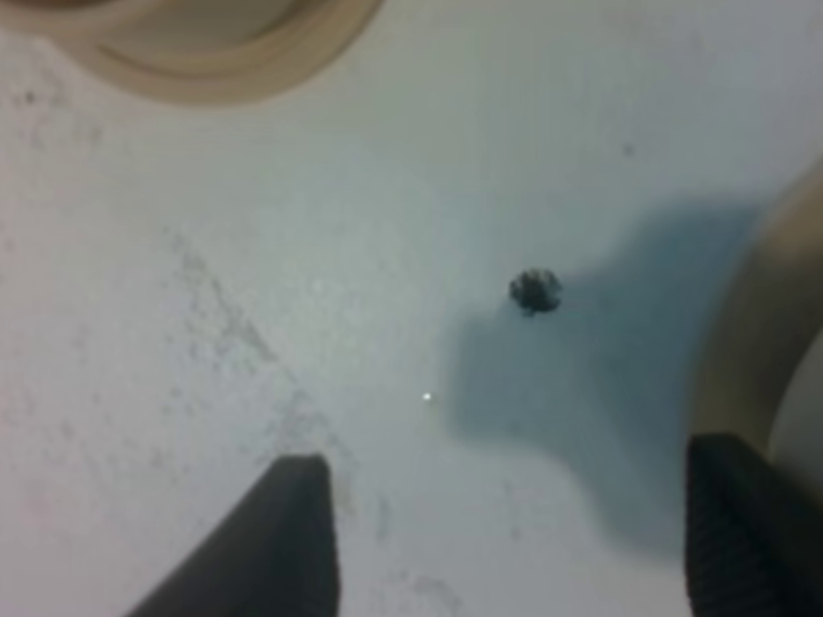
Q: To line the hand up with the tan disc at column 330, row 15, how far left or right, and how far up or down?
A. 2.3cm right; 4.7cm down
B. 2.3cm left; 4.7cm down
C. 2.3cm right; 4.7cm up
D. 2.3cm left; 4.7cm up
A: D.
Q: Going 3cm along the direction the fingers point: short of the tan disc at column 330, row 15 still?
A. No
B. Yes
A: B.
